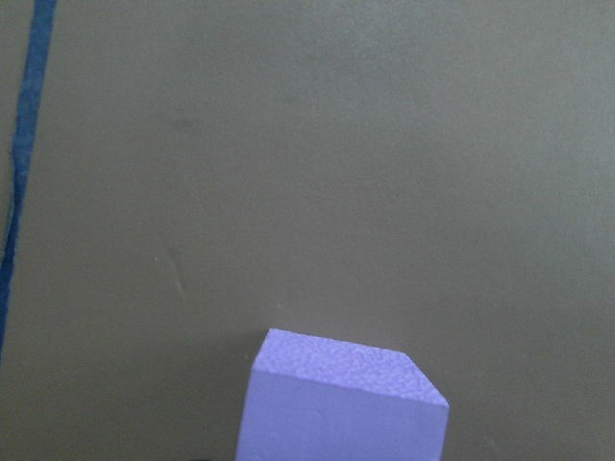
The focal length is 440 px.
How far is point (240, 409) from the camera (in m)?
0.191
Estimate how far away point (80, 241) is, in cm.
19.3
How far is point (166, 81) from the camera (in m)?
0.195
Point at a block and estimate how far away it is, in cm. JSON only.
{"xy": [328, 399], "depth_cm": 13.2}
